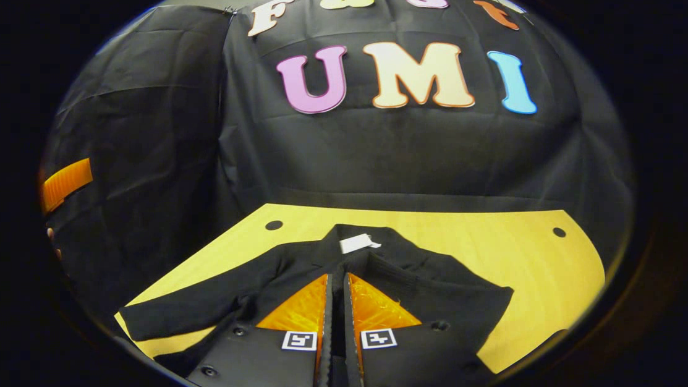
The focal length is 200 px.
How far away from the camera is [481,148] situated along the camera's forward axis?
59.8cm

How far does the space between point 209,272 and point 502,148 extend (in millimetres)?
992

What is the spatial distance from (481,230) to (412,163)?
14.92 inches

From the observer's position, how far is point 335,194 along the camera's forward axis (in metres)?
0.847

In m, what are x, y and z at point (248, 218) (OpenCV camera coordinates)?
(-0.319, 0.091, 0.623)

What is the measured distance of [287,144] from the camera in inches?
32.28

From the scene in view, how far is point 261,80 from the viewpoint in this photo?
0.719 metres

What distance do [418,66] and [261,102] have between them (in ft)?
2.157

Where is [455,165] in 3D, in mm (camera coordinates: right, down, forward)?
(406, -122, 660)

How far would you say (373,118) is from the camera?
685mm

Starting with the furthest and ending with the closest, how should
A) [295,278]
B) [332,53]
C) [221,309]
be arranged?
[332,53] → [295,278] → [221,309]

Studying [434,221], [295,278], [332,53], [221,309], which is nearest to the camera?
[221,309]

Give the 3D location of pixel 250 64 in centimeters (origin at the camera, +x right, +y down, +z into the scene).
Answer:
(-41.9, -69.5, 69.0)

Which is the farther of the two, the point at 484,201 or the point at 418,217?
the point at 484,201

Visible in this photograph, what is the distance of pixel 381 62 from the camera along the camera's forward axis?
1.896 feet

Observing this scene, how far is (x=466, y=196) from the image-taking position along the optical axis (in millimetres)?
688

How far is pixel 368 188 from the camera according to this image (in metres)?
0.802

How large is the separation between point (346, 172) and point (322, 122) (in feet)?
0.793

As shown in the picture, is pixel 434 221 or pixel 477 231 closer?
pixel 477 231

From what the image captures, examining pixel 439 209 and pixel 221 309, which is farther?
pixel 439 209

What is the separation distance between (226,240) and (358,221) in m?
0.384

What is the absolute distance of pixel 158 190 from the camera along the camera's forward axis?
54.8 centimetres

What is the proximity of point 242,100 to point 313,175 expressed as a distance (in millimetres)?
551
